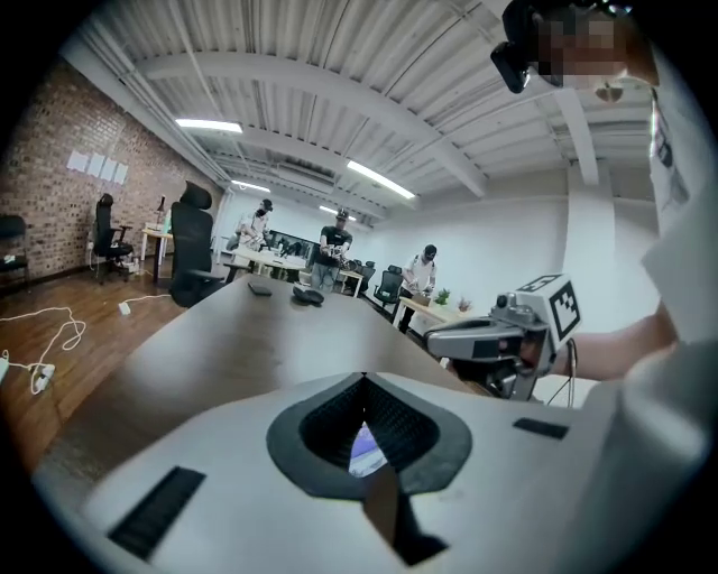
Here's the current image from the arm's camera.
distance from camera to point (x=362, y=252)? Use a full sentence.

From the viewpoint of this photo, point (x=362, y=252) is 5.72 meters away.

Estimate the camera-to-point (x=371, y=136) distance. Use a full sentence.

Along the camera's viewing axis, point (x=371, y=136) is 2.10 meters out.

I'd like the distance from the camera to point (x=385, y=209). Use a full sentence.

Point (x=385, y=209) appears at a camera distance of 4.94 meters.

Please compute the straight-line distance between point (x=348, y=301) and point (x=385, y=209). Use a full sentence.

The straight-line distance between point (x=348, y=301) and point (x=385, y=209) is 4.68 meters.

